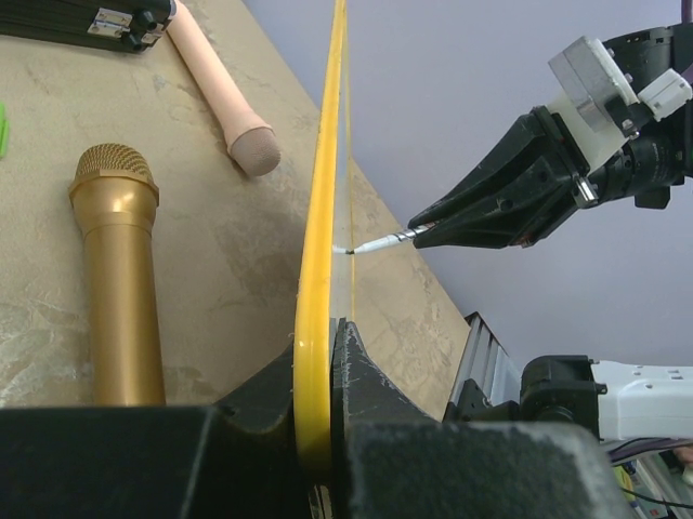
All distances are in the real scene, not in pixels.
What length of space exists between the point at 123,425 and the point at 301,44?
77.6 cm

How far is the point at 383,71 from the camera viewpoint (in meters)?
0.68

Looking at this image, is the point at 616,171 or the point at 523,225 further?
the point at 523,225

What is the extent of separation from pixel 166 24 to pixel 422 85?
0.40 metres

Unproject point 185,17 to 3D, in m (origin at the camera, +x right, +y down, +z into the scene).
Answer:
(-0.179, -0.262, 0.446)

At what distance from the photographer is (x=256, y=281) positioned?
358 mm

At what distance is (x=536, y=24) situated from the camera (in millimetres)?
587

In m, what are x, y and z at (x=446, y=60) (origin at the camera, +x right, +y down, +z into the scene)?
(0.143, -0.310, 0.641)

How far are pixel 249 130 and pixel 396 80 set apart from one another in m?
0.36

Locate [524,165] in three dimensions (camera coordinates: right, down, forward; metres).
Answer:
(0.122, -0.069, 0.300)

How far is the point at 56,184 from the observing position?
0.862 feet

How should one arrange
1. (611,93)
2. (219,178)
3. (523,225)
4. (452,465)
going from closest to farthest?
(452,465) < (611,93) < (523,225) < (219,178)

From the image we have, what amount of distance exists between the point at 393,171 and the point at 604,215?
12.99 inches

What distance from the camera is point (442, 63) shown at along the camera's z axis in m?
0.64

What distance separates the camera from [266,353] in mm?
325

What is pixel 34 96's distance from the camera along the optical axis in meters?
0.28

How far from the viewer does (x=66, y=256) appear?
0.24 metres

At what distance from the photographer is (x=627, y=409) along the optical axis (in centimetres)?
38.0

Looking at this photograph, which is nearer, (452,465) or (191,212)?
(452,465)

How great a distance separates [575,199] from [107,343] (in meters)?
0.29

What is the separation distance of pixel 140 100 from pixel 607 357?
0.74 metres

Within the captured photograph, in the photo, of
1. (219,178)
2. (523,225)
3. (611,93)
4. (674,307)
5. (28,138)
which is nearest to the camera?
(611,93)

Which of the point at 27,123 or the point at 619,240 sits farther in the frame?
the point at 619,240
